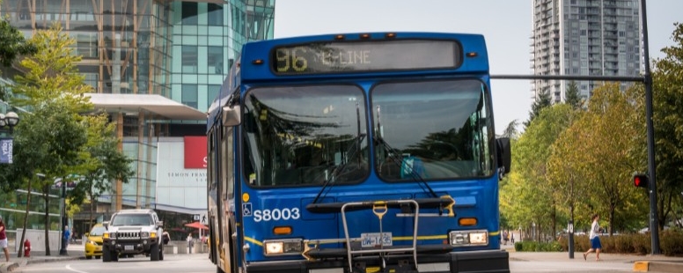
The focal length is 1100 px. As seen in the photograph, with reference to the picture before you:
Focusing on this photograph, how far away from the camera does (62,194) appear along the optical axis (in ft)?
168

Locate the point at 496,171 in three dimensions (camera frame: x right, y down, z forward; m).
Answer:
(1.67, 0.38, 11.99)

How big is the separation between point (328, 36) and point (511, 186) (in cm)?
6504

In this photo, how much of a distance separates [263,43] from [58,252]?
1964 inches

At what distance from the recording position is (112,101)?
76.2m

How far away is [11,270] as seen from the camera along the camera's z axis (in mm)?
26231

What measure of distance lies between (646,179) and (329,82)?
2140 centimetres

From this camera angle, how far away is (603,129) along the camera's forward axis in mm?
55035

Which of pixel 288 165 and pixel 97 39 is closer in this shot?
pixel 288 165

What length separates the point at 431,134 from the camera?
39.1 ft

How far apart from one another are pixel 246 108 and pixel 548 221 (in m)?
64.5

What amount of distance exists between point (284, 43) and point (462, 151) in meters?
2.28

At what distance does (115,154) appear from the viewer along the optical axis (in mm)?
56138

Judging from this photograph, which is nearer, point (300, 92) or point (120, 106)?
point (300, 92)

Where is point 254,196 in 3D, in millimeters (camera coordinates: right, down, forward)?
(-921, 640, 11633)

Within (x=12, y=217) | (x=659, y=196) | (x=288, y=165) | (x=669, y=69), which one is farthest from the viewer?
(x=12, y=217)

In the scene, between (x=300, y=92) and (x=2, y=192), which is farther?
(x=2, y=192)

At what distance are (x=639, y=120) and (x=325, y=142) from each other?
96.5 ft

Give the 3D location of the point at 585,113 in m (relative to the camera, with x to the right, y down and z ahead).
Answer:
(14.03, -1.33, 64.41)

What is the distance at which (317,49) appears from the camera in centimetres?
1226

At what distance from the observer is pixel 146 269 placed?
28144 mm

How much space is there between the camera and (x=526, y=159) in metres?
77.2

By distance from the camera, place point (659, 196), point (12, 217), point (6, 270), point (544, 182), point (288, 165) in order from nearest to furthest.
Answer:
point (288, 165)
point (6, 270)
point (659, 196)
point (12, 217)
point (544, 182)
